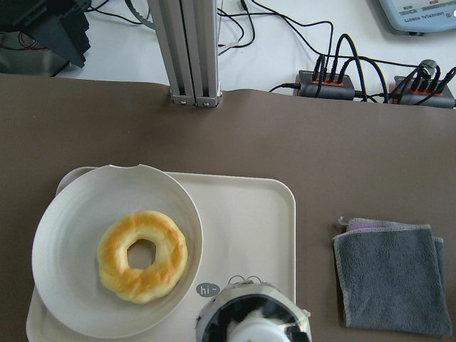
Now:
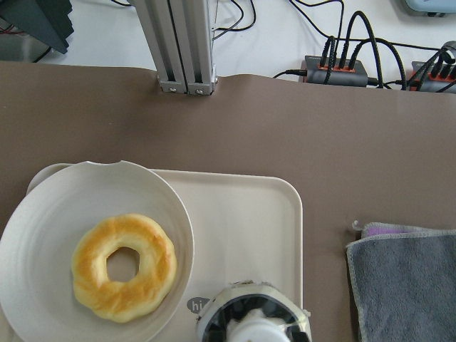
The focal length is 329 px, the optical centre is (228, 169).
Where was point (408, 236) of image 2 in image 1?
[386, 230]
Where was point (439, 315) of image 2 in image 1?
[412, 297]
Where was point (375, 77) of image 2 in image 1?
[361, 90]
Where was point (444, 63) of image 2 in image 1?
[422, 78]
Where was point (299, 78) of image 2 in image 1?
[293, 91]
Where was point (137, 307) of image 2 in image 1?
[154, 289]
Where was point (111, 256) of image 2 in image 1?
[131, 247]
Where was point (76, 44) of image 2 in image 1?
[92, 59]
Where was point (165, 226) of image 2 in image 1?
[177, 221]
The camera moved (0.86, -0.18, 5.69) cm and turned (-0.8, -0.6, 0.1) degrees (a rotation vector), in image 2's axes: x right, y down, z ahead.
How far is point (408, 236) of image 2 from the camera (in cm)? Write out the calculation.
Match in image 1: (386, 230)
Lens distortion: small
Corrected for the turn = (386, 230) rotated by (0.8, 0.6, -0.1) degrees = (390, 225)
Parallax in x = 390 − 408 = -18 px
Pixels from centre = 390 − 228 = 162 px
Depth = (focal length × move right − pixels from centre × move ahead) / parallax = (329 × 0.86 − 162 × 5.69) / (-18) = (282.94 − 921.78) / (-18) = -638.84 / (-18) = 35.5 cm
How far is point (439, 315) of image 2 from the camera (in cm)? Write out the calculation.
Match in image 1: (412, 297)
Lens distortion: small
Corrected for the turn = (412, 297) rotated by (0.8, 0.6, -0.1) degrees = (416, 292)
Parallax in x = 416 − 439 = -23 px
Pixels from centre = 416 − 228 = 188 px
Depth = (focal length × move right − pixels from centre × move ahead) / parallax = (329 × 0.86 − 188 × 5.69) / (-23) = (282.94 − 1069.72) / (-23) = -786.78 / (-23) = 34.2 cm
